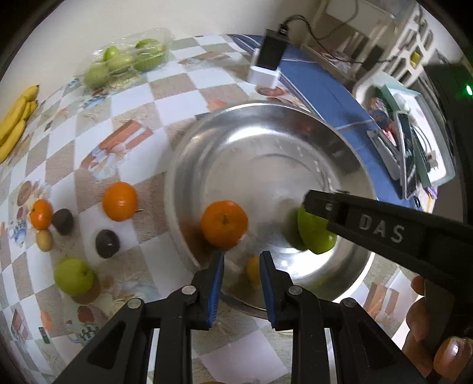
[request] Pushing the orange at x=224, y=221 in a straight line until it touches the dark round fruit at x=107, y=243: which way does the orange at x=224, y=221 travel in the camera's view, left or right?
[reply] left
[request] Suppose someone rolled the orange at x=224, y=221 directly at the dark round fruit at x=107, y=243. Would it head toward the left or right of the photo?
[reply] left
